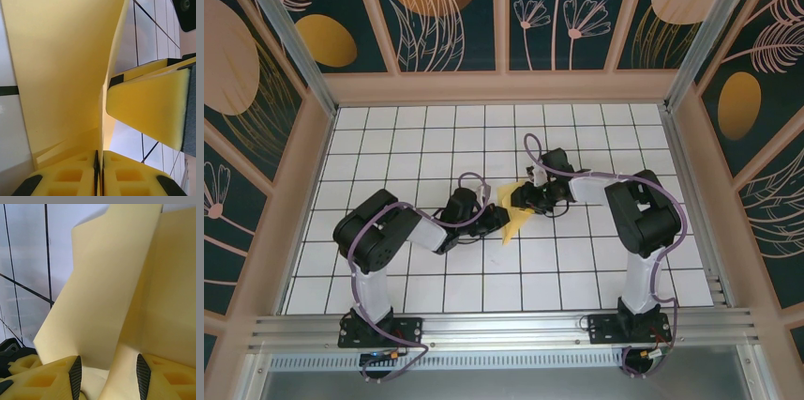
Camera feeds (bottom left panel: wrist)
three-part TCP move to the paper at <98, 285>: Left by 0.7 cm, up by 3.9 cm, forward by 2.2 cm.
